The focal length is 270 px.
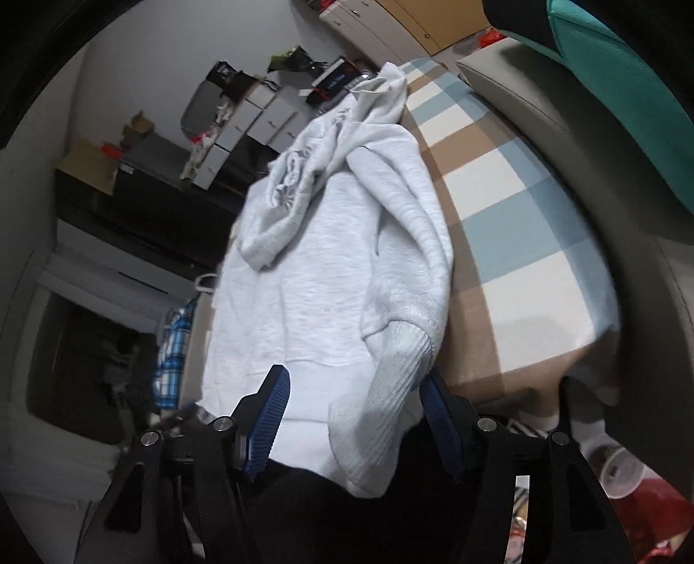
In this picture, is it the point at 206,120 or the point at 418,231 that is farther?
the point at 206,120

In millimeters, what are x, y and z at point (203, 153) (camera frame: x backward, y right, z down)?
(-1395, -1008, -979)

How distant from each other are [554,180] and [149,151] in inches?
92.94

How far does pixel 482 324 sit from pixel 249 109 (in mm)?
1709

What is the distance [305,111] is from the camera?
129.7 centimetres

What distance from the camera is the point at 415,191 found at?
0.203m

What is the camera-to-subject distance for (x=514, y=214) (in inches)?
6.25

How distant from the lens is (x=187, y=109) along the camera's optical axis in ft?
4.295

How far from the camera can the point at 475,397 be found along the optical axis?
13.7 centimetres

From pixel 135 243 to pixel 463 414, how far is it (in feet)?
9.786

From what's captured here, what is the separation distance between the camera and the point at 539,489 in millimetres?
50

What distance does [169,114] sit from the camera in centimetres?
134.3

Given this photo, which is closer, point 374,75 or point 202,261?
point 374,75

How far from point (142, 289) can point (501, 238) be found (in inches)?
137.02

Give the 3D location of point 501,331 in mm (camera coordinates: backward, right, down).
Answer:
(-140, 85, 18)

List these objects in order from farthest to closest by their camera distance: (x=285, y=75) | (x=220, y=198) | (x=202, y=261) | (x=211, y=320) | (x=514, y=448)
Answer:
1. (x=202, y=261)
2. (x=220, y=198)
3. (x=285, y=75)
4. (x=211, y=320)
5. (x=514, y=448)

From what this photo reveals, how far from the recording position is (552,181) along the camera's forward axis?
14.1 cm
